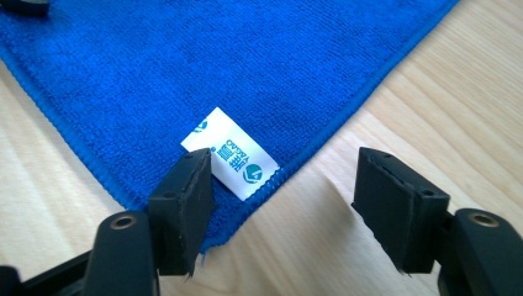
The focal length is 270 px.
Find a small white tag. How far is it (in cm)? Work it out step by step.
Pixel: (244, 165)
Edge pixels: (198, 124), (262, 184)
Span in the image = sqrt((262 - 198)**2 + (184 - 124)**2) = 88 px
True span ~ 3.5 cm
Distance = focal length * true span / span in the image = 270 * 3.5 / 88 = 10.7 cm
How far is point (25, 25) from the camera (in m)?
0.110
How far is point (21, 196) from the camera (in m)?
0.102
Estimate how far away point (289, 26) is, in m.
0.137
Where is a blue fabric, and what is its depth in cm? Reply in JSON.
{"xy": [127, 67], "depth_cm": 11.0}
